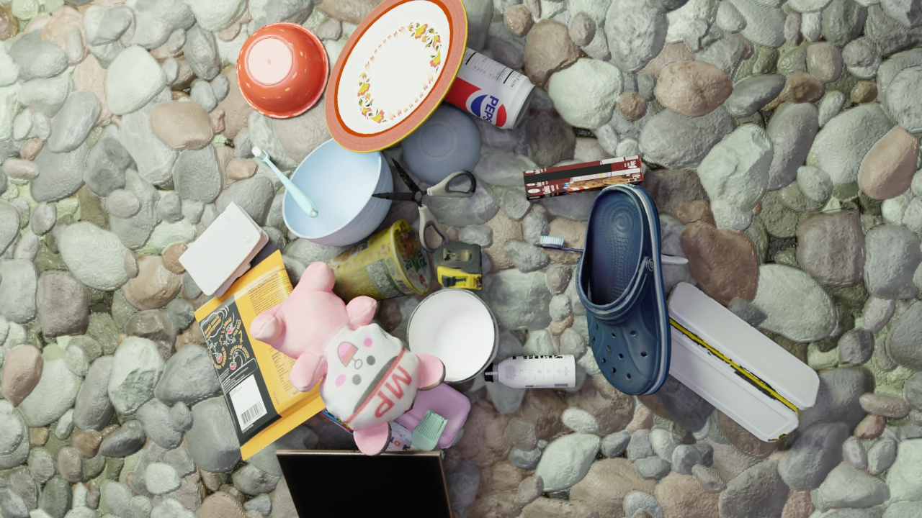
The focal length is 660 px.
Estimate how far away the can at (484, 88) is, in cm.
82.7
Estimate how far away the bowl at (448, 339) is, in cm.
82.8
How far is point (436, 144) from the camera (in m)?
0.830
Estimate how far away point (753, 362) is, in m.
0.779
